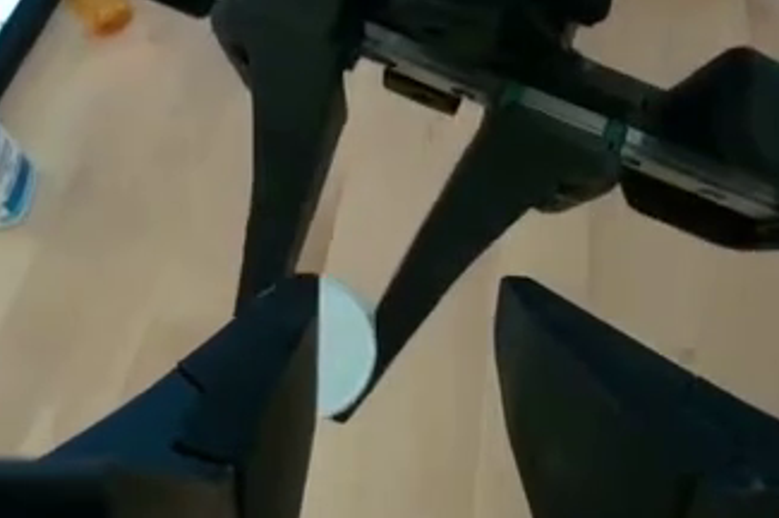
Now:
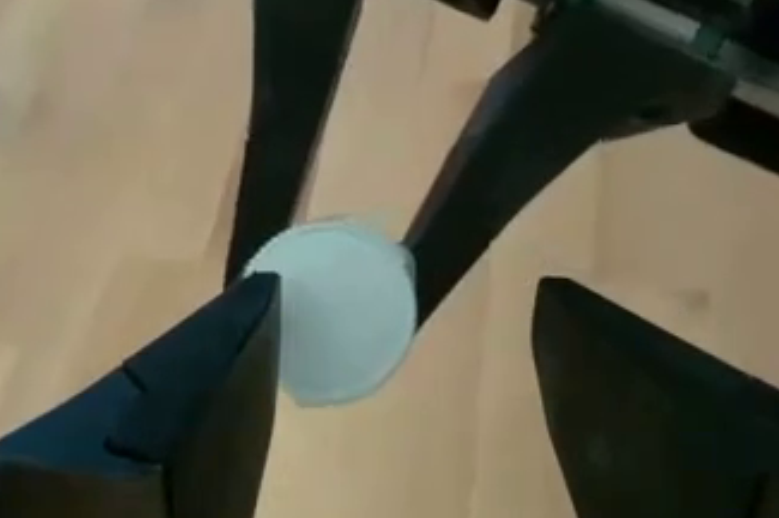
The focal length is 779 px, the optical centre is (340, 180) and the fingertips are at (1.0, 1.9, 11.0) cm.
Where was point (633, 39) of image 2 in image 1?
[548, 132]
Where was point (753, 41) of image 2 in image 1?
[658, 131]
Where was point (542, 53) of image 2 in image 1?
[474, 147]
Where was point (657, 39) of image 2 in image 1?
[568, 132]
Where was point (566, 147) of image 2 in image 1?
[501, 218]
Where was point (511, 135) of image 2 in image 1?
[452, 210]
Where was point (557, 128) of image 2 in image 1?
[492, 203]
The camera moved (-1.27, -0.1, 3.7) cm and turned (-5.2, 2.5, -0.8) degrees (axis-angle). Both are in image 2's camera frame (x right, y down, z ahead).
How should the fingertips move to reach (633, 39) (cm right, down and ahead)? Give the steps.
In image 1: (548, 132)
Lens distortion: small
Without the rotation = (548, 132) rotated by (5.2, -2.5, 0.8) degrees = (515, 64)
Shift in x = 515 - 633 = -118 px
Pixels from centre = 515 - 340 = 175 px
Depth = (focal length × move right - pixels from centre × move ahead) / shift = (779 × (-1.27) - 175 × 3.7) / (-118) = (-989.33 - 647.5) / (-118) = -1636.83 / (-118) = 13.9 cm
Right of the camera = (x - centre x) × depth / focal length = (633 - 340) × 13.9 / 779 = 5.2 cm
Down from the camera = (y - centre y) × depth / focal length = (39 - 180) × 13.9 / 779 = -2.5 cm
From the fingertips = (right, down, depth) - fingertips = (5.2, -2.5, 13.9) - (1.0, 1.9, 11.0) = (4.2, -4.4, 2.9) cm
If I closed now, would that point be between the fingertips? no
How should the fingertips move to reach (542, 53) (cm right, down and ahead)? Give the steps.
In image 1: (474, 147)
Lens distortion: small
Without the rotation = (474, 147) rotated by (5.2, -2.5, 0.8) degrees = (441, 78)
Shift in x = 441 - 542 = -101 px
Pixels from centre = 441 - 340 = 101 px
Depth = (focal length × move right - pixels from centre × move ahead) / shift = (779 × (-1.27) - 101 × 3.7) / (-101) = (-989.33 - 373.7) / (-101) = -1363.03 / (-101) = 13.5 cm
Right of the camera = (x - centre x) × depth / focal length = (542 - 340) × 13.5 / 779 = 3.5 cm
Down from the camera = (y - centre y) × depth / focal length = (53 - 180) × 13.5 / 779 = -2.2 cm
From the fingertips = (right, down, depth) - fingertips = (3.5, -2.2, 13.5) - (1.0, 1.9, 11.0) = (2.5, -4.1, 2.5) cm
If I closed now, would that point be between the fingertips? no
